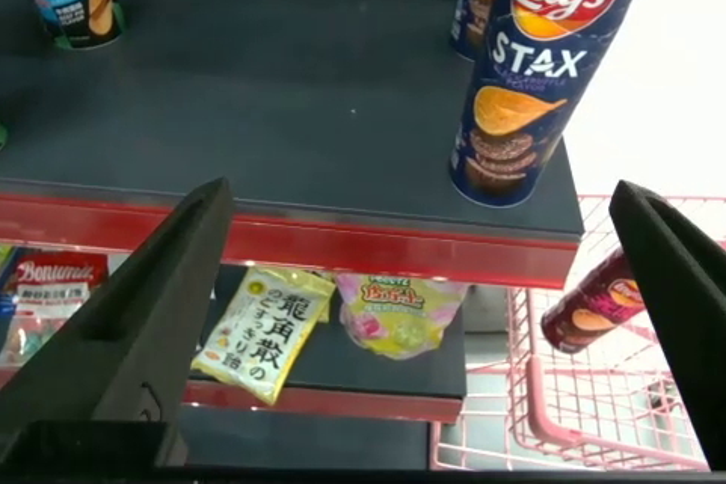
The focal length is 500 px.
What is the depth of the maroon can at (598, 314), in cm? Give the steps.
Actual size ≈ 5.9 cm
Endpoints: (578, 286), (610, 330)
Size in the image = sqrt((610 - 578)^2 + (330 - 286)^2) = 54 px
Depth = focal length * actual size / size in the image = 500 * 5.9 / 54 = 54.6 cm
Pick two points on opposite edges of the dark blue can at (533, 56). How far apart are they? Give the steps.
Actual size ≈ 5.9 cm
Endpoints: (484, 33), (587, 81)
Size in the image = sqrt((587 - 484)^2 + (81 - 33)^2) = 114 px
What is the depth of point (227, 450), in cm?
98.2
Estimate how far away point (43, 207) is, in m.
0.336
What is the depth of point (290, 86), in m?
0.419
